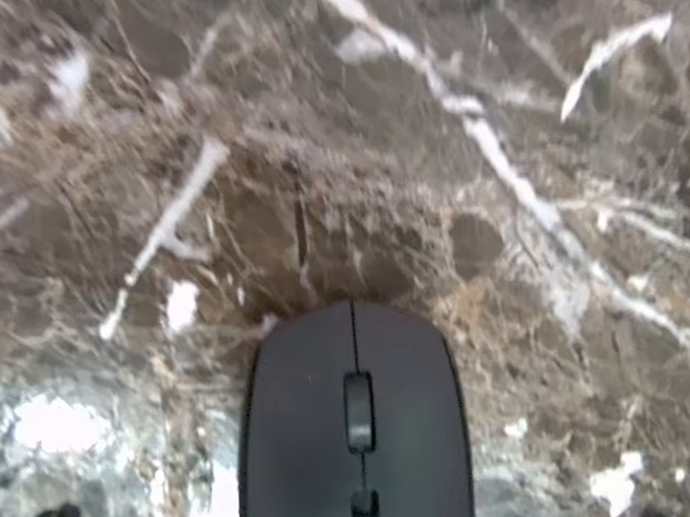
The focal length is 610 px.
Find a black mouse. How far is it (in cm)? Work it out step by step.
Location: (354, 429)
Edge pixels: (240, 509), (472, 502)
Span in pixels = √((472 − 240)² + (509 − 502)²) = 232 px
Actual span ≈ 5.4 cm
Depth = focal length × actual span ÷ span in pixels = 610 × 5.4 ÷ 232 = 14.2 cm
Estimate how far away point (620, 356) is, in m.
0.178
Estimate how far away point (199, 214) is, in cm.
15.9
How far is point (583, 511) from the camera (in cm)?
17.9
